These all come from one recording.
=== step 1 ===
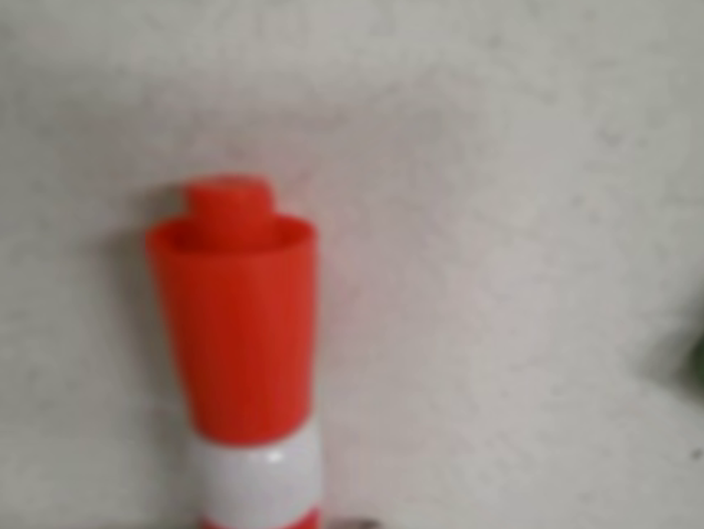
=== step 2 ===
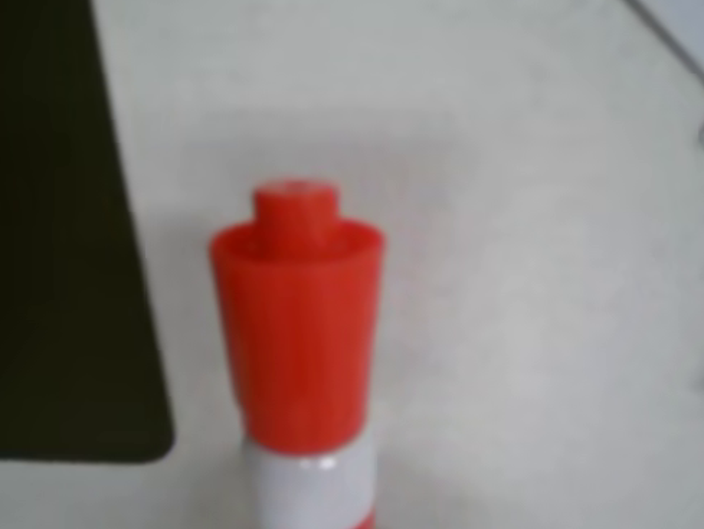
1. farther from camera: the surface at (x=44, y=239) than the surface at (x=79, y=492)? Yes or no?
No.
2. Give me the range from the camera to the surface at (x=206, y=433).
121 mm.
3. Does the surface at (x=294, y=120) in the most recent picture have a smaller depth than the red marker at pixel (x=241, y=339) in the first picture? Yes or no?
No.
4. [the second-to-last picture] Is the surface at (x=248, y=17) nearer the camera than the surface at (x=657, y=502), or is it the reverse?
The surface at (x=248, y=17).
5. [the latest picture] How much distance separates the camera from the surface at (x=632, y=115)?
93 mm.
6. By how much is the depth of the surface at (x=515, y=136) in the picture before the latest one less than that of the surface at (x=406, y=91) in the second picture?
24 mm.
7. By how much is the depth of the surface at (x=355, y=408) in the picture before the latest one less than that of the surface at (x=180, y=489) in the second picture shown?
45 mm.
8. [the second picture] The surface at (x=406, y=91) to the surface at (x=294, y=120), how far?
21 mm.
